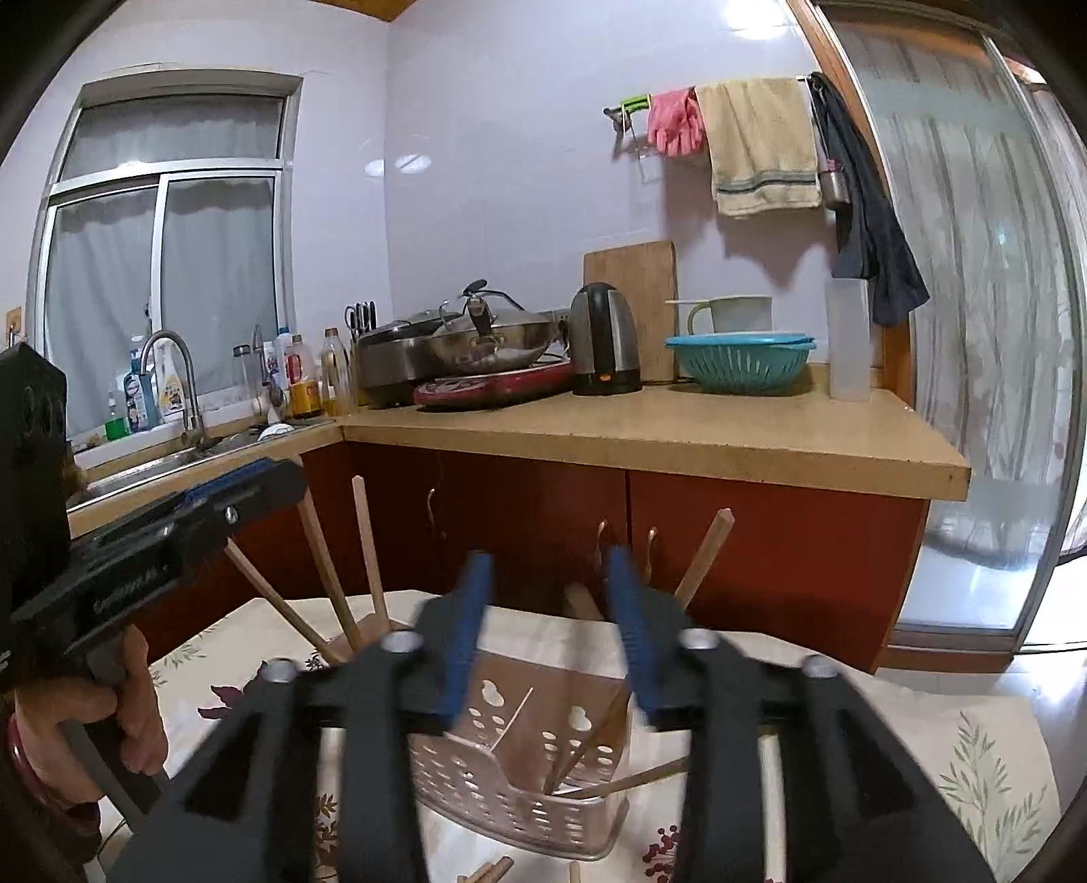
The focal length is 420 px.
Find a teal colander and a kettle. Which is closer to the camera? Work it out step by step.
Teal colander: at (726, 363), depth ≈ 67.2 cm
Kettle: at (602, 323), depth ≈ 76.4 cm
Comparison: 67.2 < 76.4
Closer to the camera: teal colander
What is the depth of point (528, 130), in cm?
100.2
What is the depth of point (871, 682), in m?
0.277
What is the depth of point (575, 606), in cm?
60.8
